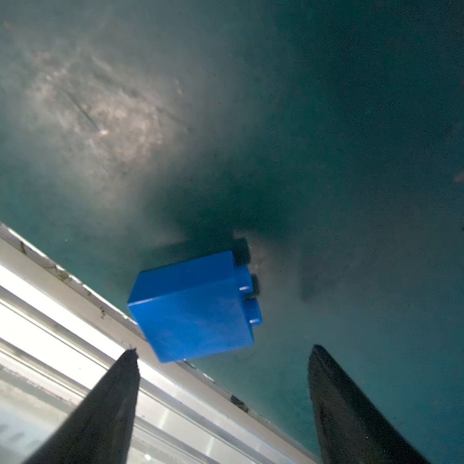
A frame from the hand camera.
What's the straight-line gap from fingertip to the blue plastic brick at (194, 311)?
21 mm

